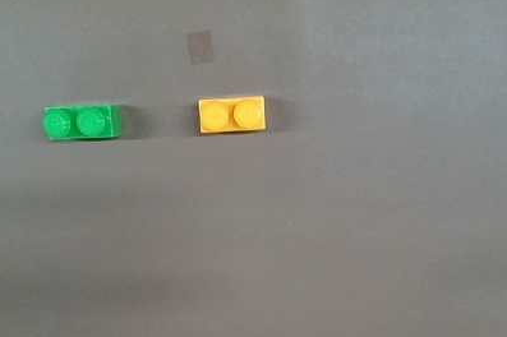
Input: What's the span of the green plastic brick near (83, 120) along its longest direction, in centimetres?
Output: 7.1 cm.
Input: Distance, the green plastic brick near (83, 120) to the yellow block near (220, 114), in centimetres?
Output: About 12.8 cm.
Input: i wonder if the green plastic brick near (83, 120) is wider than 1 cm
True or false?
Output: True
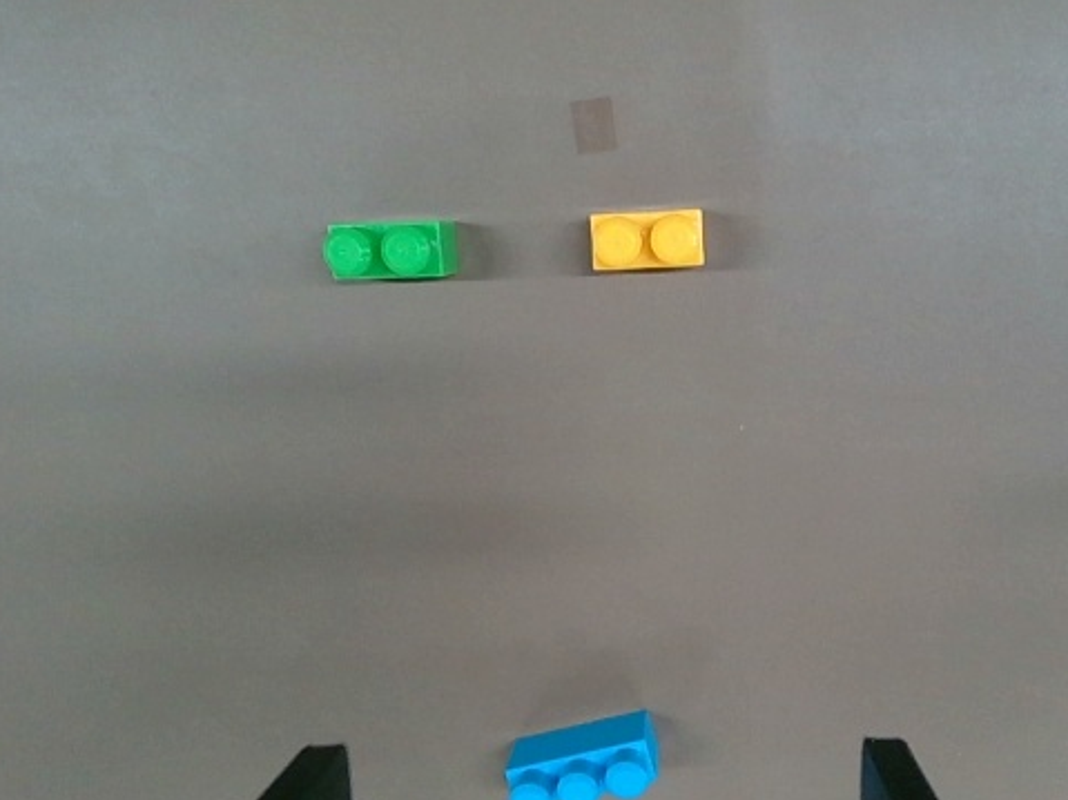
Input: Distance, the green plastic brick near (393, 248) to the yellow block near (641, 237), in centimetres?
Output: About 13.6 cm.
